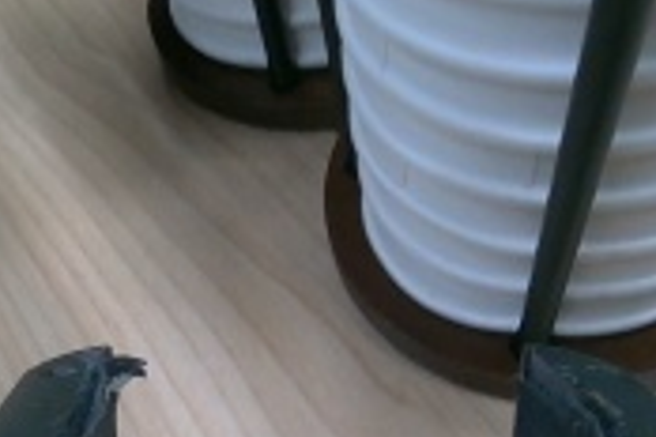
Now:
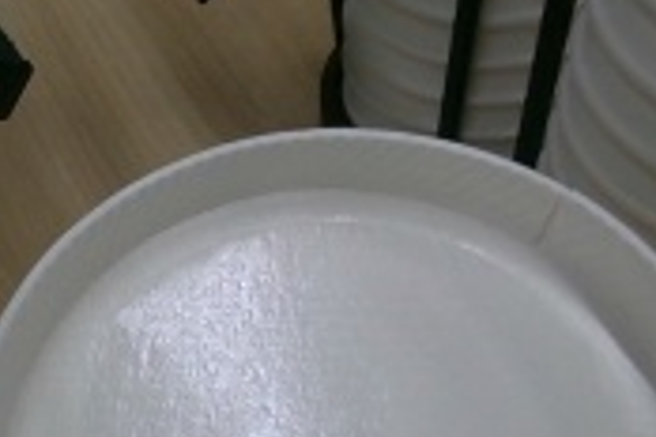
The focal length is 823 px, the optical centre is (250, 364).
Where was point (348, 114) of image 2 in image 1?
[178, 28]
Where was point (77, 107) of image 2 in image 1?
out of view
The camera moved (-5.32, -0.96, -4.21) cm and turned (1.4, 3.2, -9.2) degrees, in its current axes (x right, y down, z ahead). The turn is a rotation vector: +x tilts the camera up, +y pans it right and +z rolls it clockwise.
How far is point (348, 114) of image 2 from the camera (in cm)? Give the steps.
Same point in image 1: (178, 28)
Lens distortion: small
Corrected for the turn = (178, 28) rotated by (-1.4, -3.2, 9.2) degrees = (185, 39)
Disparity in x = 185 - 348 = -163 px
Pixels from centre = 185 - 250 = -65 px
Depth = (focal length · move right - pixels from centre · move ahead) / disparity = (823 · (-5.32) - (-65) · (-4.21)) / (-163) = (-4378.36 - 273.65) / (-163) = -4652.01 / (-163) = 28.5 cm
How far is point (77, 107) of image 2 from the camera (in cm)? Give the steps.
Same point in image 1: out of view, so can't triangulate
Depth by eye ≈ 32.1 cm
